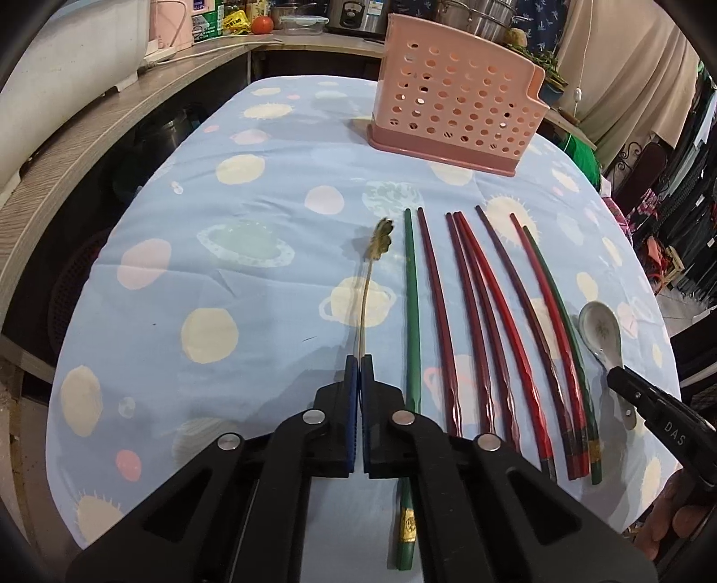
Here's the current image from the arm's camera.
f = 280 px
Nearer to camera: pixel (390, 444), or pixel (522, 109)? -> Pixel (390, 444).
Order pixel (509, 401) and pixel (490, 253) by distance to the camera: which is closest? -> Pixel (509, 401).
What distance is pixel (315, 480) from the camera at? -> Around 10.8 cm.
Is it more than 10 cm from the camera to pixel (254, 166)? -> Yes.
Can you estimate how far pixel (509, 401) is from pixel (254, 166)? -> Around 26.6 cm.
